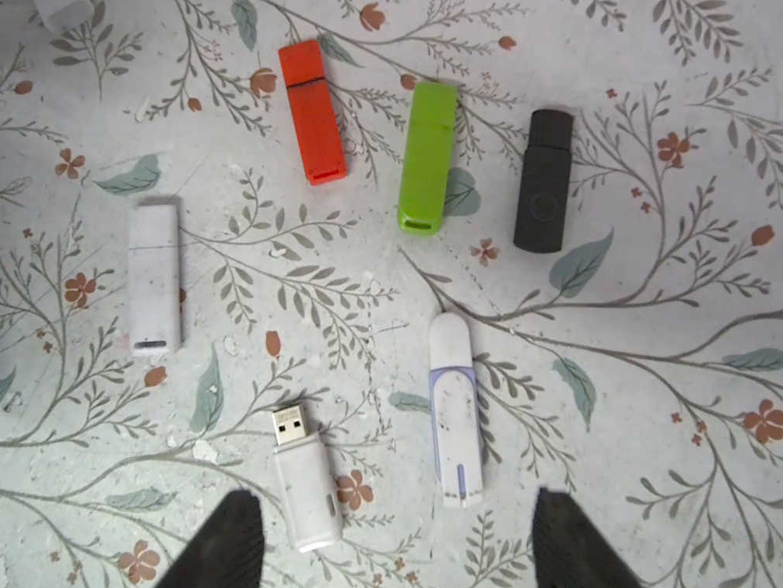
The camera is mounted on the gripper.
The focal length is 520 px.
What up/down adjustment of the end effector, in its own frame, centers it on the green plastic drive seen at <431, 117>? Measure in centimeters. 3.0 centimeters up
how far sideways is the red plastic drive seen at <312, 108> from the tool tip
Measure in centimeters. 3.7 centimeters left
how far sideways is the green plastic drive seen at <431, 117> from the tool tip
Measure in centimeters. 1.2 centimeters right
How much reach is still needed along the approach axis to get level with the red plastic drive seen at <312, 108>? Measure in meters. about 0.151 meters
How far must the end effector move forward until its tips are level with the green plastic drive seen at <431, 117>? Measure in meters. about 0.147 meters
